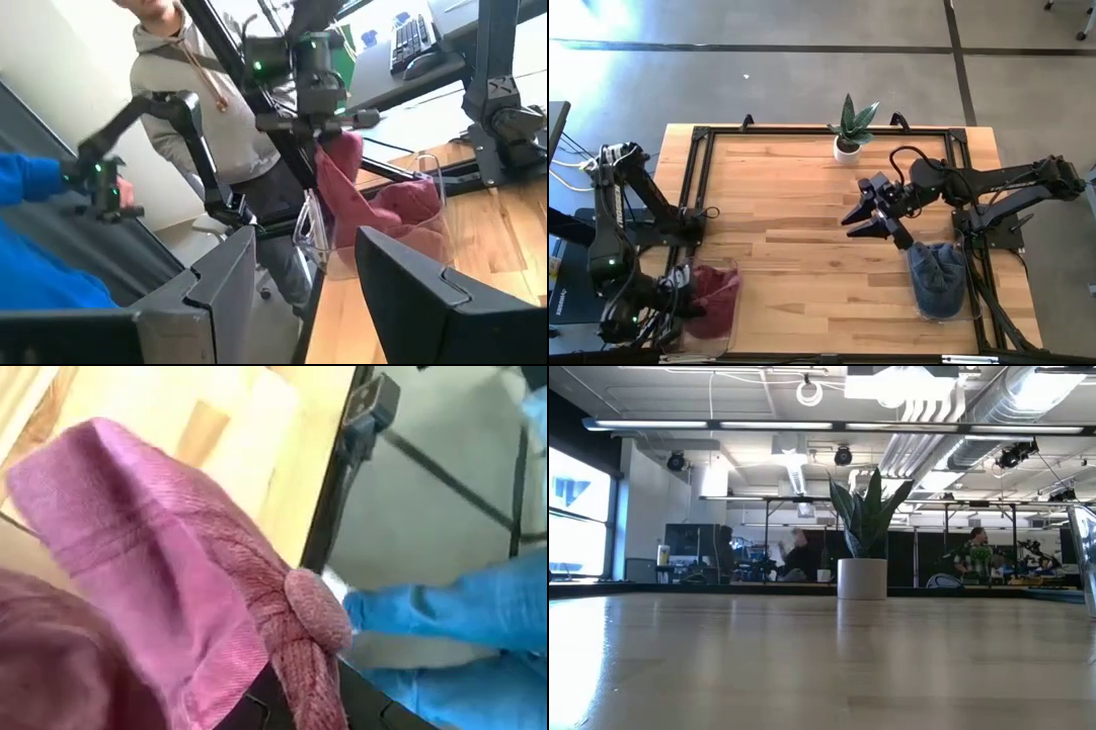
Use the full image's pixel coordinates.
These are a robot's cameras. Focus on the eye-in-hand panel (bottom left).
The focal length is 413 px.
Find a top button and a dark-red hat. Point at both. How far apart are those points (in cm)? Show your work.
Top button: at (319, 607), depth ≈ 9.1 cm
Dark-red hat: at (159, 556), depth ≈ 13.4 cm
Gap in the image plane ≈ 5.0 cm
Depth gap = 13.4 − 9.1 = 4.3 cm
Distance = √(gap in the image plane² + depth gap²) = √(5.0² + 4.3²) = 6.6 cm
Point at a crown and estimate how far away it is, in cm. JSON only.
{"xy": [320, 698], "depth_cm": 7.3}
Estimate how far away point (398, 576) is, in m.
1.64
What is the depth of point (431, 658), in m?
1.50
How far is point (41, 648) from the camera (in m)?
0.21
